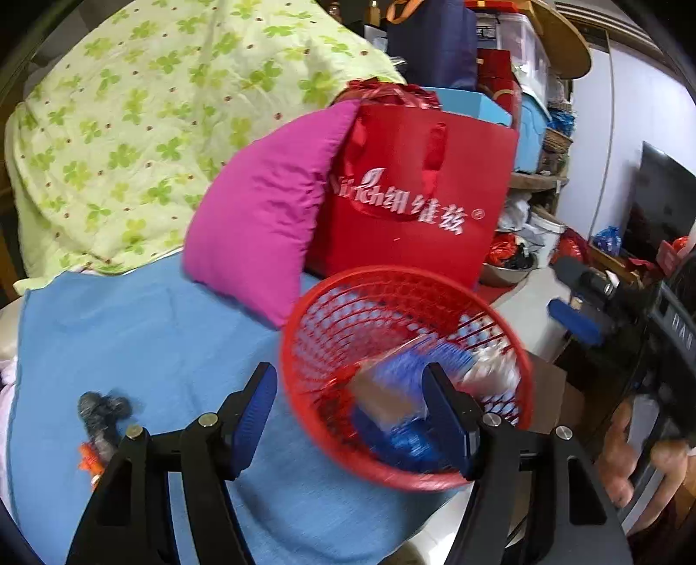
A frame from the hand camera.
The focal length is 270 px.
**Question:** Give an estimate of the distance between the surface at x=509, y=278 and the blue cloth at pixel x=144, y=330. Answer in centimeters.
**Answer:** They're about 149.4cm apart.

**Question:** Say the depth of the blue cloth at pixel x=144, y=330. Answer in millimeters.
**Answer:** Looks like 383mm.

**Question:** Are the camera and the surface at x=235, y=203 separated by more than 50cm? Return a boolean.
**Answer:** false

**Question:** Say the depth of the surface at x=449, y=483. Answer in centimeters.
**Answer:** Its depth is about 13.4cm.

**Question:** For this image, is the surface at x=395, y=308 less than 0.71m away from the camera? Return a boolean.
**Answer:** true

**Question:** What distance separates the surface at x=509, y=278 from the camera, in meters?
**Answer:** Somewhere near 1.225m.

